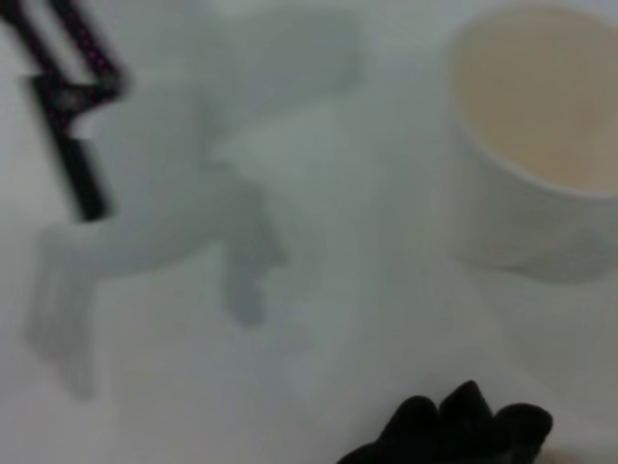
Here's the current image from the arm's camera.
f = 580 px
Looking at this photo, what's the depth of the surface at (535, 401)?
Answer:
roughly 0.236 metres
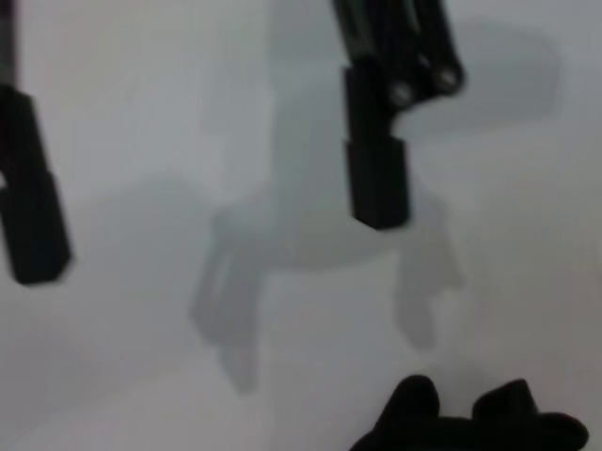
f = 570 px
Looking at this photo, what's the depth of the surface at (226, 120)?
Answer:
roughly 0.264 metres
